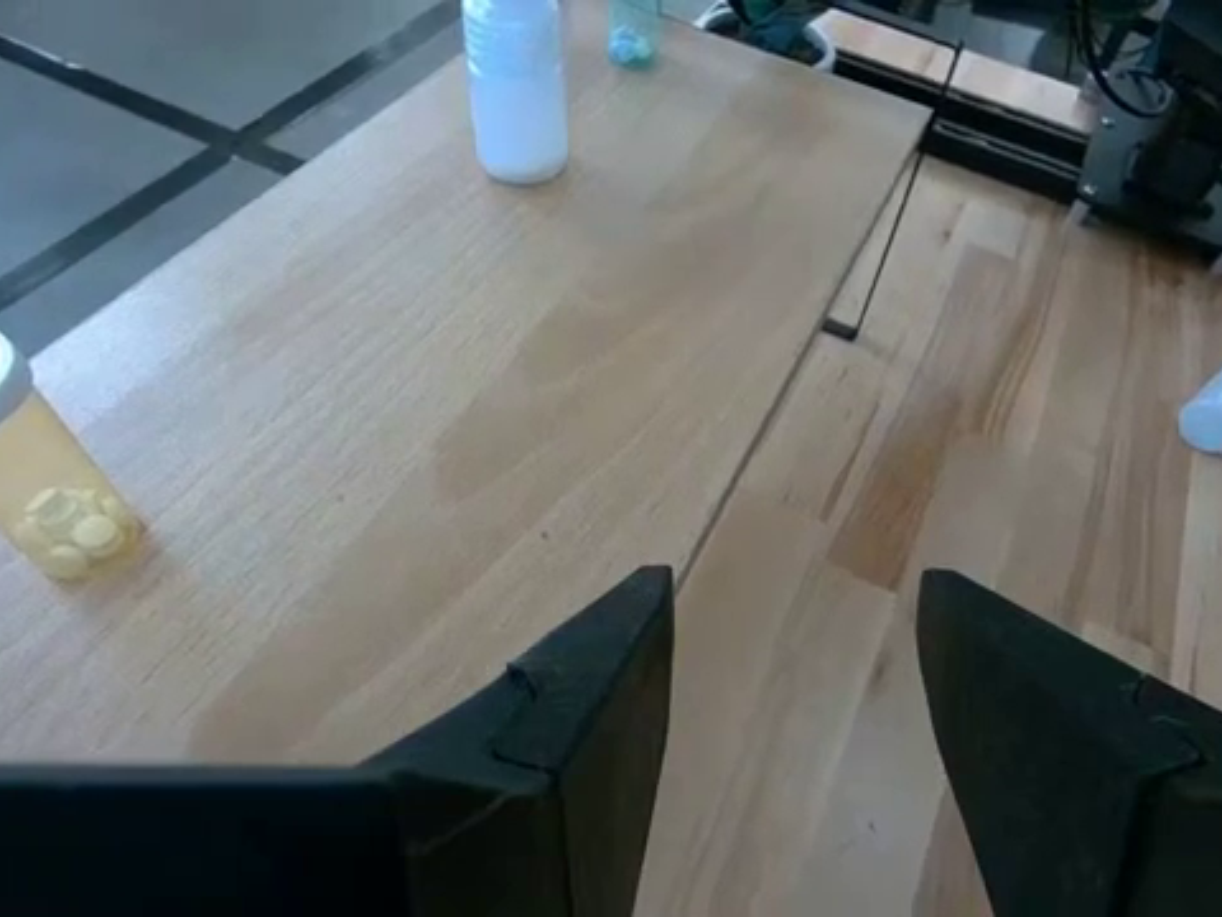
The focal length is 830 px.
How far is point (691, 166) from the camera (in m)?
0.33
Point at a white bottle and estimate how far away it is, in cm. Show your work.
Pixel: (518, 47)
Endpoints: (471, 94), (563, 86)
Size in the image = √((563 - 471)² + (94 - 86)²) = 92 px
Actual size ≈ 3.1 cm
Depth = focal length · actual size / size in the image = 830 · 3.1 / 92 = 28.0 cm
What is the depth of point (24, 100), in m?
1.86
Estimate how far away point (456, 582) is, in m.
0.21
